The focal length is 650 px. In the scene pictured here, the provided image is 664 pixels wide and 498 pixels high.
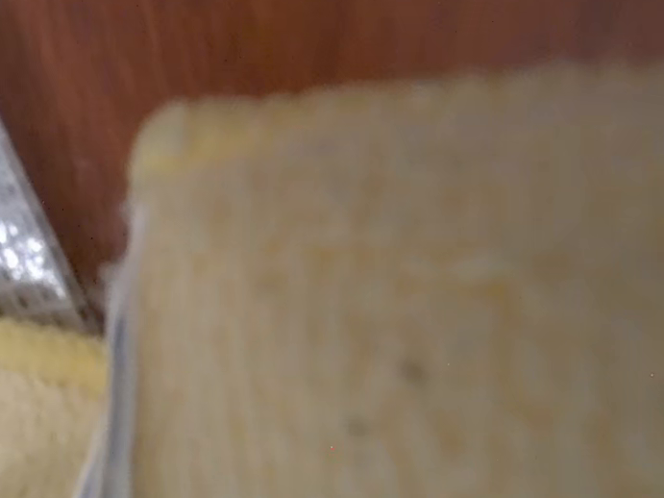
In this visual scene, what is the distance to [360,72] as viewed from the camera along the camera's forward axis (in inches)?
2.50

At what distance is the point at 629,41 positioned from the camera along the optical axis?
0.066m

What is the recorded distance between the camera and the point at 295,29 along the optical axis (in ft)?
0.197

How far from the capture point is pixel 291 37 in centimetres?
6.0

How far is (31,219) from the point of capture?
0.198 feet

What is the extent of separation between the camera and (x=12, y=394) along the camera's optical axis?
0.211ft

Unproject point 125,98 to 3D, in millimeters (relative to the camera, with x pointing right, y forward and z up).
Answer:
(-18, 59, 13)

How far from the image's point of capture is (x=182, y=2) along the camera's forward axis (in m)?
0.058

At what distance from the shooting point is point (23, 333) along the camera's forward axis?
6.3 cm

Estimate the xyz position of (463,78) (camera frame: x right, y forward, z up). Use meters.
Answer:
(0.010, 0.066, 0.013)

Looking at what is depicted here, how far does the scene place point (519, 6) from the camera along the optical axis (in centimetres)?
6.3
